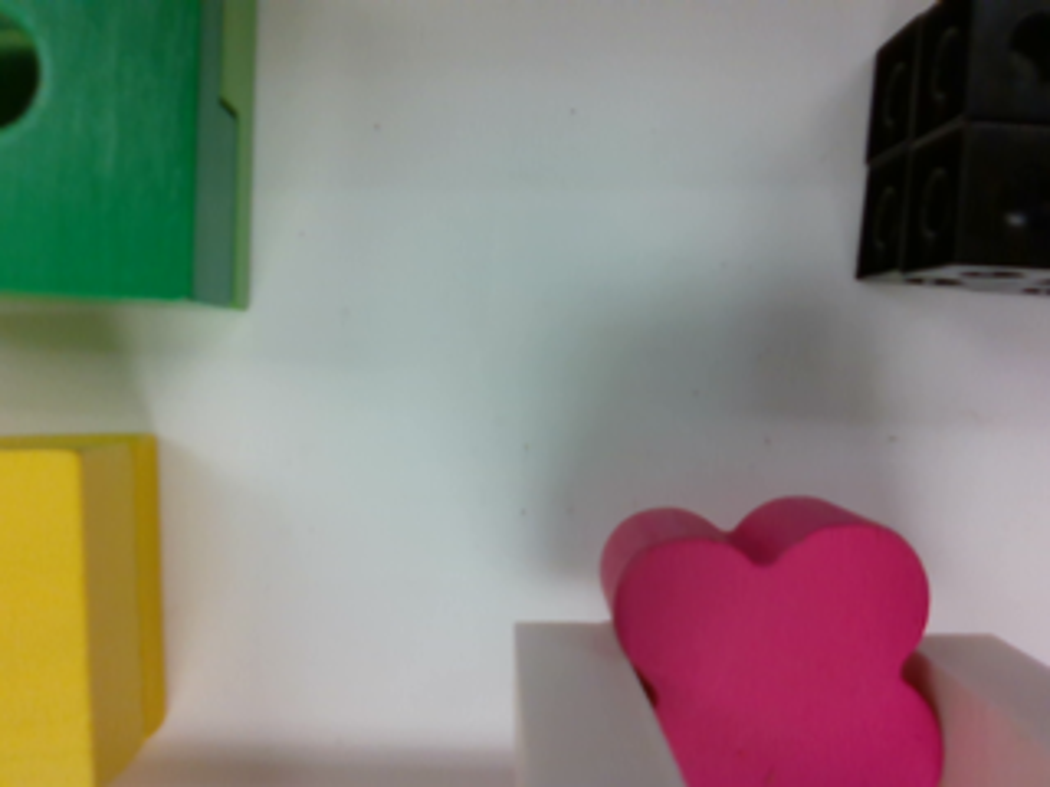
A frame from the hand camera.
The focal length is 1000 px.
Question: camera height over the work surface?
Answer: 6.7in

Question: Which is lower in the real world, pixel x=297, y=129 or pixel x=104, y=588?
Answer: pixel x=297, y=129

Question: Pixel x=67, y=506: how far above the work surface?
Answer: 1.1in

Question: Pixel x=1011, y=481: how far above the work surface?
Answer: 0.0in

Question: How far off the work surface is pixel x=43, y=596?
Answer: 1.1in

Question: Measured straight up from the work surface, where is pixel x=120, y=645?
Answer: 0.7in

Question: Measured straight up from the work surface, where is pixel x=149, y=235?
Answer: 1.1in

